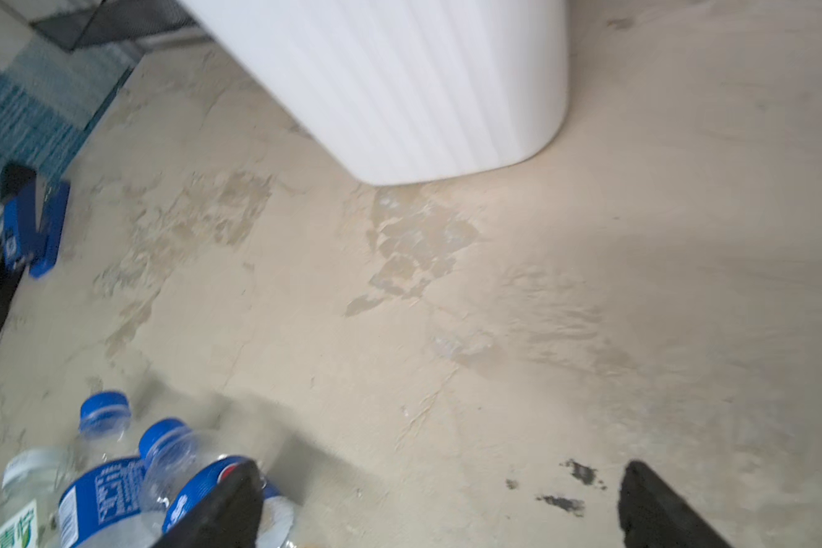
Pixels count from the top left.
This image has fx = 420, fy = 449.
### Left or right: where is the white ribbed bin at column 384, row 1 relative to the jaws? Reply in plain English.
To grasp the white ribbed bin at column 384, row 1, the jaws have to slide left.

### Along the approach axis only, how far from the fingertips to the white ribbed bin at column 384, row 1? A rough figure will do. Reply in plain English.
The forward offset of the white ribbed bin at column 384, row 1 from the gripper's fingertips along the approach axis is 17 cm.

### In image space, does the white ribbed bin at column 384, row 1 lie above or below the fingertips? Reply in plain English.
The white ribbed bin at column 384, row 1 appears above the fingertips in the photo.

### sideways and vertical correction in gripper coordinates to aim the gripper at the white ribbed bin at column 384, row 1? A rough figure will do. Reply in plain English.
To center the white ribbed bin at column 384, row 1 on the tool axis, the gripper moves 2 cm to the left and 10 cm up.

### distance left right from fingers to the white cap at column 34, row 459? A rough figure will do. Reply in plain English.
The lateral move that lines the hand up with the white cap at column 34, row 459 is 31 cm to the left.

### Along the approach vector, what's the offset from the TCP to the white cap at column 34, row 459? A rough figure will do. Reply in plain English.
The remaining forward travel before the fingers are even with the white cap at column 34, row 459 is 16 cm.

